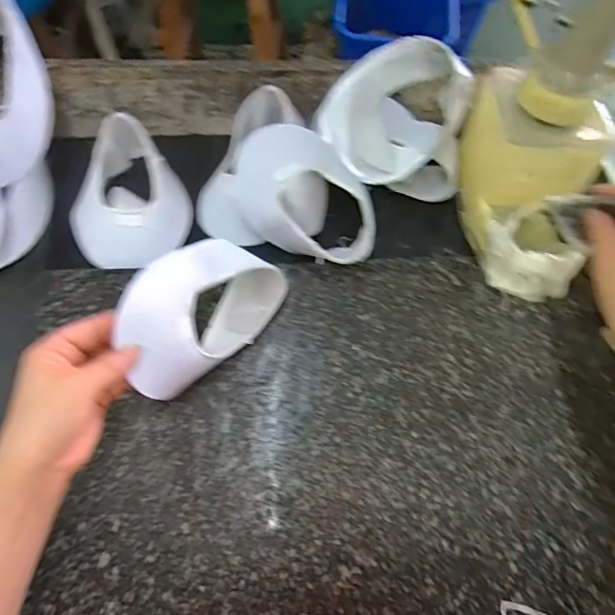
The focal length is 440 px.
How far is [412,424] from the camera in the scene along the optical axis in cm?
41.6

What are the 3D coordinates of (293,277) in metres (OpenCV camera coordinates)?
(-0.015, -0.031, 0.467)

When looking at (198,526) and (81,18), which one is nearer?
(198,526)

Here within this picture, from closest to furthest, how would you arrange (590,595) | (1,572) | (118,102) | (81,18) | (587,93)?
(1,572) → (590,595) → (587,93) → (118,102) → (81,18)

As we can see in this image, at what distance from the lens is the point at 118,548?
363 millimetres

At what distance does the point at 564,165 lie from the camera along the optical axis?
44.0cm

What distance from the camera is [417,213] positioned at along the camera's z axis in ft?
1.726

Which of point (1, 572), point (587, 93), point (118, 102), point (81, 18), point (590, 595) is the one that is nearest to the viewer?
point (1, 572)

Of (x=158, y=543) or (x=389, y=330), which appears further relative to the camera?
(x=389, y=330)

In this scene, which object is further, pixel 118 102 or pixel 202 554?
pixel 118 102

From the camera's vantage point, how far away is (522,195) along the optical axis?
0.454 m

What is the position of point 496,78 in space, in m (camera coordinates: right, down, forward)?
(0.190, -0.230, 0.461)

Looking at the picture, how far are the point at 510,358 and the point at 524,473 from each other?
110 millimetres

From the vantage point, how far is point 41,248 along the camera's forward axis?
0.479 metres

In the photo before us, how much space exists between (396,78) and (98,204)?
35.7cm

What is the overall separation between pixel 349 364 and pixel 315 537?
15.9 cm

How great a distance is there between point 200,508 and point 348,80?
0.455m

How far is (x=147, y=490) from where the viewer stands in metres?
0.384

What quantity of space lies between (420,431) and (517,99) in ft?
1.069

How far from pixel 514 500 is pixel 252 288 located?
0.315 m

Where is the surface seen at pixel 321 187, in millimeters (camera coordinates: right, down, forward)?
(15, -129, 483)

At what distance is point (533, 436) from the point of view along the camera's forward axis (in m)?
0.416

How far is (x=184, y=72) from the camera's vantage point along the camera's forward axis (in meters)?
0.488
